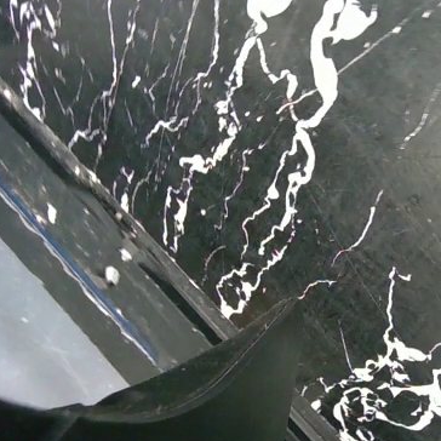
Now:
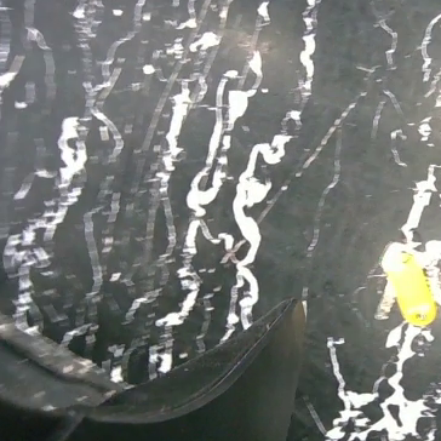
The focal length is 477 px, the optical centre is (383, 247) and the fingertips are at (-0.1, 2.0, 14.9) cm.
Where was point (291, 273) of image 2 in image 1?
[367, 163]
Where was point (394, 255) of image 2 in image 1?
out of view
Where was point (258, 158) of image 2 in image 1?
out of view
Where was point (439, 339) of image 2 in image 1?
out of view
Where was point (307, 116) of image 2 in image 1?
out of view
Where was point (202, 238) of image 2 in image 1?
[258, 67]
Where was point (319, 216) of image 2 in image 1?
[436, 94]
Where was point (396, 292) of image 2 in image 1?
out of view
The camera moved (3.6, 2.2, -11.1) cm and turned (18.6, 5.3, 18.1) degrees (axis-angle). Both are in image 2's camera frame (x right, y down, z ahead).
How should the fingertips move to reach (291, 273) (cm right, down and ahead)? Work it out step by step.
Same point in image 1: (367, 163)
Lens distortion: small
With the camera's turn undone = (367, 163) rotated by (-18.6, -5.3, -18.1) degrees = (322, 333)
Shift in y = 333 - 273 = 60 px
Pixels from centre = 333 - 247 = 86 px
Depth = (focal length * move down - pixels from centre * move ahead) / shift = (477 * 2.2 - 86 * (-11.1)) / 60 = (1049.4 - (-954.6)) / 60 = 2004 / 60 = 33.4 cm
Right of the camera = (x - centre x) * depth / focal length = (291 - 383) * 33.4 / 477 = -6.4 cm
Down from the camera = (y - centre y) * depth / focal length = (273 - 247) * 33.4 / 477 = 1.8 cm
Offset = (right, down, depth) - fingertips = (-6.4, 1.8, 33.4) - (-0.1, 2.0, 14.9) = (-6.3, -0.2, 18.5) cm
Would closing now pinch that exact spot? no
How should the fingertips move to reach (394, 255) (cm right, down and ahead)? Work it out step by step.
Same point in image 1: out of view, so can't triangulate
Estimated depth ≈ 30.8 cm
Right of the camera = (x - centre x) * depth / focal length = (394 - 383) * 30.8 / 477 = 0.7 cm
Down from the camera = (y - centre y) * depth / focal length = (255 - 247) * 30.8 / 477 = 0.5 cm
Offset = (right, down, depth) - fingertips = (0.7, 0.5, 30.8) - (-0.1, 2.0, 14.9) = (0.8, -1.5, 15.9) cm
Would closing now pinch that exact spot? no
